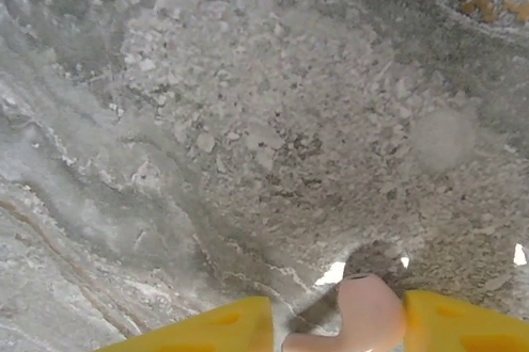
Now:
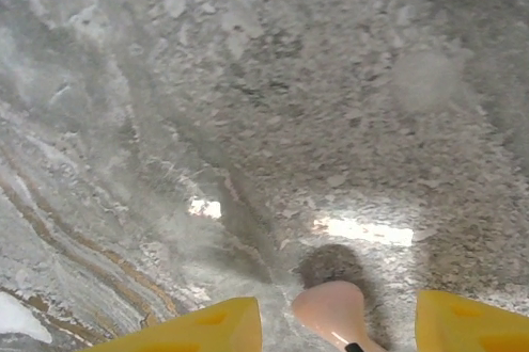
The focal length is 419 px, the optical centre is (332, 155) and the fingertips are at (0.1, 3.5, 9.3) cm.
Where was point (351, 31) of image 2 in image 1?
[359, 116]
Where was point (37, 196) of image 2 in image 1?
[144, 328]
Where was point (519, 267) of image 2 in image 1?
out of view
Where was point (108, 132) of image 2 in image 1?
[185, 261]
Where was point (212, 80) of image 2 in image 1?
[254, 194]
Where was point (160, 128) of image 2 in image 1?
[225, 246]
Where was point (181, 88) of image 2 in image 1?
[231, 208]
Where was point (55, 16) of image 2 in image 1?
[120, 180]
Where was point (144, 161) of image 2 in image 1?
[221, 278]
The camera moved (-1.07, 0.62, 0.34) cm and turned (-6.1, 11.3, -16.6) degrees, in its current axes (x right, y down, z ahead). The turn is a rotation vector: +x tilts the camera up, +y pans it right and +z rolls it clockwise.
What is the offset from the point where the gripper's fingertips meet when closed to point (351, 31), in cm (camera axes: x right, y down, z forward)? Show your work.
Same point in image 1: (359, 116)
Lens distortion: small
Corrected for the turn = (359, 116) rotated by (6.1, -11.3, 16.6) degrees = (294, 68)
Disparity in x = 294 - 351 = -57 px
Pixels from centre = 294 - 332 = -38 px
Depth = (focal length × move right - pixels from centre × move ahead) / disparity = (419 × (-1.07) - (-38) × 0.34) / (-57) = (-448.33 - (-12.92)) / (-57) = -435.41 / (-57) = 7.6 cm
Right of the camera = (x - centre x) × depth / focal length = (351 - 332) × 7.6 / 419 = 0.3 cm
Down from the camera = (y - centre y) × depth / focal length = (31 - 155) × 7.6 / 419 = -2.2 cm
From the fingertips = (right, down, depth) - fingertips = (0.3, -2.2, 7.6) - (0.1, 3.5, 9.3) = (0.2, -5.7, -1.7) cm
If I closed now, would that point be between the fingertips? no
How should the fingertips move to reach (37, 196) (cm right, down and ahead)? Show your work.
Same point in image 1: (144, 328)
Lens distortion: small
Corrected for the turn = (144, 328) rotated by (6.1, -11.3, 16.6) degrees = (1, 219)
Disparity in x = 1 - 37 = -36 px
Pixels from centre = 1 - 332 = -331 px
Depth = (focal length × move right - pixels from centre × move ahead) / disparity = (419 × (-1.07) - (-331) × 0.34) / (-36) = (-448.33 - (-112.54)) / (-36) = -335.79 / (-36) = 9.3 cm
Right of the camera = (x - centre x) × depth / focal length = (37 - 332) × 9.3 / 419 = -6.5 cm
Down from the camera = (y - centre y) × depth / focal length = (196 - 155) × 9.3 / 419 = 0.9 cm
From the fingertips = (right, down, depth) - fingertips = (-6.5, 0.9, 9.3) - (0.1, 3.5, 9.3) = (-6.6, -2.6, 0.0) cm
If I closed now, would that point be between the fingertips? no
